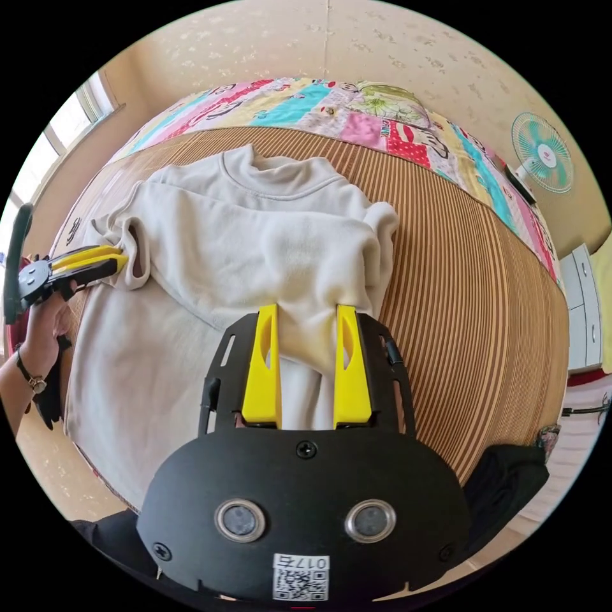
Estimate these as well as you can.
**What's the 3D distance the spot at pixel (430, 404) to the spot at pixel (445, 264)? I need it in metres.**
The real-world distance between the spot at pixel (430, 404) and the spot at pixel (445, 264) is approximately 0.204 metres.

**When you look at this photo, can you tell me which of the two, the spot at pixel (430, 404) or the spot at pixel (333, 155), is positioned farther away from the camera that took it?**
Of the spot at pixel (430, 404) and the spot at pixel (333, 155), the camera is farther from the spot at pixel (333, 155).

**Which has the lower depth value, the spot at pixel (445, 264) or the spot at pixel (441, 370)?**
Between the spot at pixel (445, 264) and the spot at pixel (441, 370), the lens is nearest to the spot at pixel (441, 370).

**I need the actual distance from the spot at pixel (333, 155) to the spot at pixel (380, 161), not the on-screen one. I need it in metres.**
The distance of the spot at pixel (333, 155) from the spot at pixel (380, 161) is about 0.100 metres.

